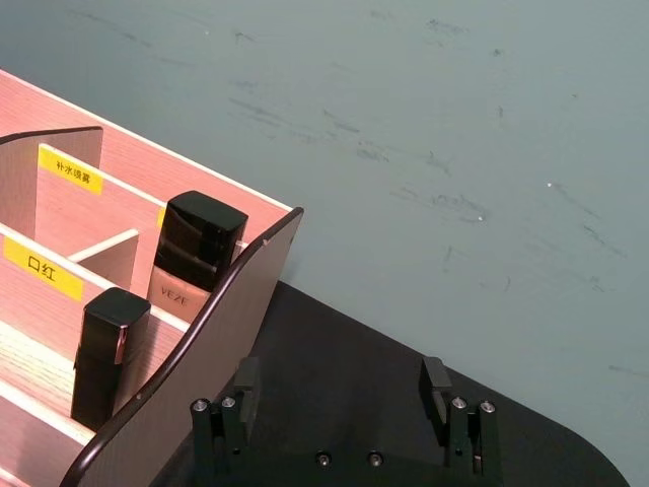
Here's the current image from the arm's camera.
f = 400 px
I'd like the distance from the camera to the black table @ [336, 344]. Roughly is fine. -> Around 39 centimetres.
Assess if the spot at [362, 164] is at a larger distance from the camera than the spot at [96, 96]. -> Nope.
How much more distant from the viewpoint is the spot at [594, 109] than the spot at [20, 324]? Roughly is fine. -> Around 10 centimetres.
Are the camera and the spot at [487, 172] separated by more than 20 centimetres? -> Yep.
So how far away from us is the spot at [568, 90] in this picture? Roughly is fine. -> Around 32 centimetres.
